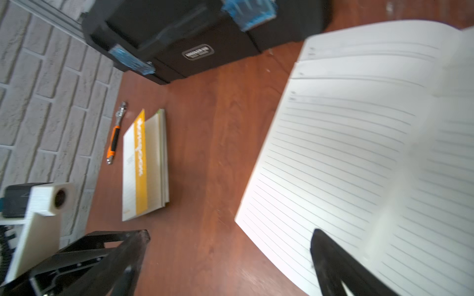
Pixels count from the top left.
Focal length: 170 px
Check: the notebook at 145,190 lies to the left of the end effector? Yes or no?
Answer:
Yes.
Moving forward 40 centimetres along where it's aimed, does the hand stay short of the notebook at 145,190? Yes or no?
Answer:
No.
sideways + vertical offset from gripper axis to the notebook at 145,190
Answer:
Left: 17.4 centimetres, then down: 14.4 centimetres.
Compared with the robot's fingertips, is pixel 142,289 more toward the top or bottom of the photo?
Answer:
Bottom.
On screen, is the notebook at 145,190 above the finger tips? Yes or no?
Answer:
Yes.
